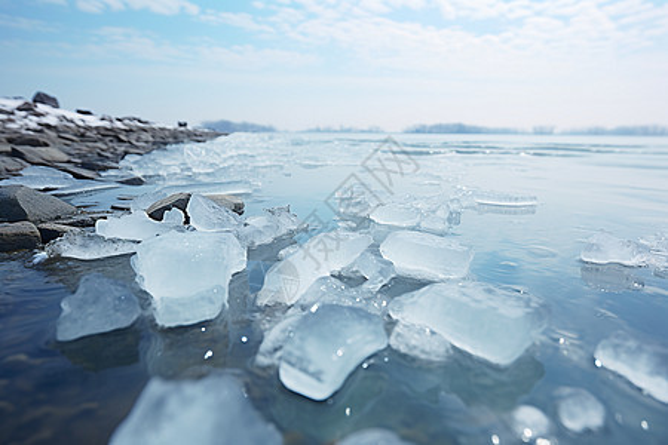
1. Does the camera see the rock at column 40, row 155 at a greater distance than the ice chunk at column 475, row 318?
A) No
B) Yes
B)
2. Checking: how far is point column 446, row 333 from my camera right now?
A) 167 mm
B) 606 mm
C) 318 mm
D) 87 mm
B)
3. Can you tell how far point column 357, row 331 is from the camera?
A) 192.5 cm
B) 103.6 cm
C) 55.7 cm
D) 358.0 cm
C)
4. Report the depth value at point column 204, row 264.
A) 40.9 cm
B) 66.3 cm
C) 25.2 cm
B)
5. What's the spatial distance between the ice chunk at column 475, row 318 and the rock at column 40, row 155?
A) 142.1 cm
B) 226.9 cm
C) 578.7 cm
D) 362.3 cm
B)
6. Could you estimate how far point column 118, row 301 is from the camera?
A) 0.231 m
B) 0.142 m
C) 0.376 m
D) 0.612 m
D)
